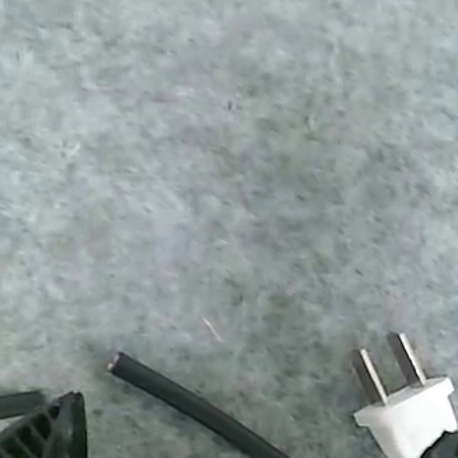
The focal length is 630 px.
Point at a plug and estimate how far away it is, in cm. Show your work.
Position in the image: (408, 419)
Endpoints: (368, 428), (423, 374)
Size in pixels = √((423 - 368)² + (428 - 374)²) = 77 px
Real size ≈ 2.0 cm
Distance from the camera = focal length × real size / size in pixels = 630 × 2.0 / 77 = 16.4 cm
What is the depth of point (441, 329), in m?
0.176
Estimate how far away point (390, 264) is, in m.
0.177
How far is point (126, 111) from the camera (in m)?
0.169
